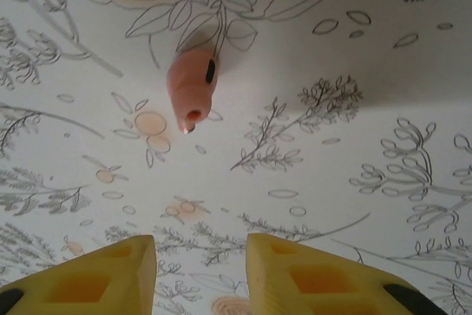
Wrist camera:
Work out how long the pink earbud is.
2.6 centimeters
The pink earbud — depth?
10.1 centimeters
